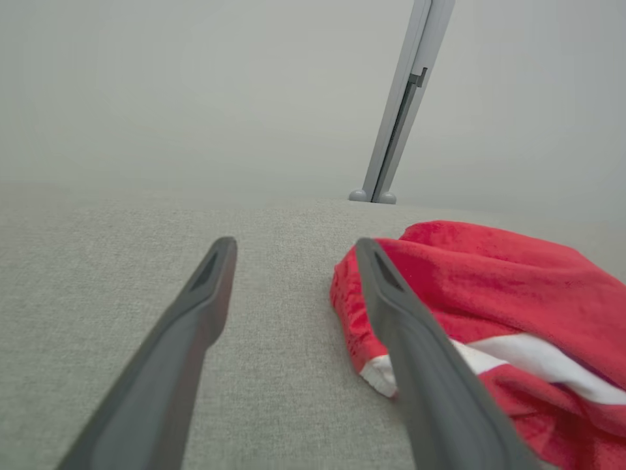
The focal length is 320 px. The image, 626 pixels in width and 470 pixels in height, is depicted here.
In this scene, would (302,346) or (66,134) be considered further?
(66,134)

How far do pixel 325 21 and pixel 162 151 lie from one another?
38.6 cm

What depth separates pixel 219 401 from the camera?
173 mm

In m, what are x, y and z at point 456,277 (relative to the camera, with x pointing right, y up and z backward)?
(0.085, -0.025, -0.192)

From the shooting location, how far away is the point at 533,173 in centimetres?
73.0

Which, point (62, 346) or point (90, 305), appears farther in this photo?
point (90, 305)

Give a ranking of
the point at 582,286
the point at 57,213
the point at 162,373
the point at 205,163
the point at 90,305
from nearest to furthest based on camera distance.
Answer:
the point at 162,373 < the point at 582,286 < the point at 90,305 < the point at 57,213 < the point at 205,163

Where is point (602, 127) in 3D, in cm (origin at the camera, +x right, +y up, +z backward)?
(63.6, 23.5, -67.7)

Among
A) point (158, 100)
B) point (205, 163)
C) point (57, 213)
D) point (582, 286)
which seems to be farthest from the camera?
point (205, 163)

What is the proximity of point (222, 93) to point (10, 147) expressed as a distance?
430mm

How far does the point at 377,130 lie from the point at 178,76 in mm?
383

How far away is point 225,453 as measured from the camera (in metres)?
0.155

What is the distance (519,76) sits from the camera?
1.963 ft

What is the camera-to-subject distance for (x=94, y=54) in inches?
20.05

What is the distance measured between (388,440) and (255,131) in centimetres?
56.1

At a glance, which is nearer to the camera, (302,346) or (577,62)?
(302,346)

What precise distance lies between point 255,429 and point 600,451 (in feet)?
0.573

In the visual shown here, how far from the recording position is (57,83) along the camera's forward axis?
0.527 m

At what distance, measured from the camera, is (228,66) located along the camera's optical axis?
54.3cm

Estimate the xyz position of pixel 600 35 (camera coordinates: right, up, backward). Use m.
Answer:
(0.543, 0.375, -0.566)

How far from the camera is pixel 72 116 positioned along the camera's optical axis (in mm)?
562

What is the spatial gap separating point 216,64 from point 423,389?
60.7 centimetres

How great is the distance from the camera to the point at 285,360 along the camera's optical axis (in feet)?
0.652
